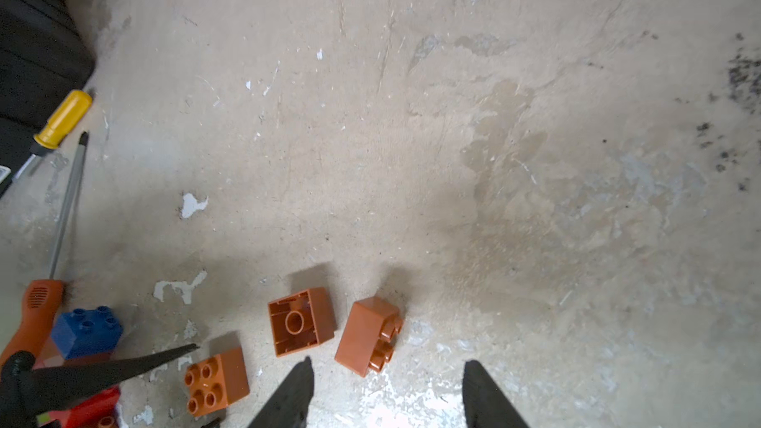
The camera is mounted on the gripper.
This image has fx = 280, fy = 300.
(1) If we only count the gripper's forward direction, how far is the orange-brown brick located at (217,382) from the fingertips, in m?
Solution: 0.061
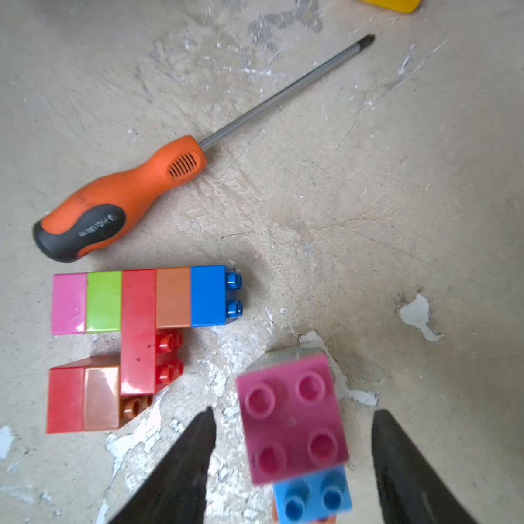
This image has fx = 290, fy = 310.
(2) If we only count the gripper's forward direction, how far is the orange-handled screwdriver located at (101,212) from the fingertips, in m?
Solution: 0.100
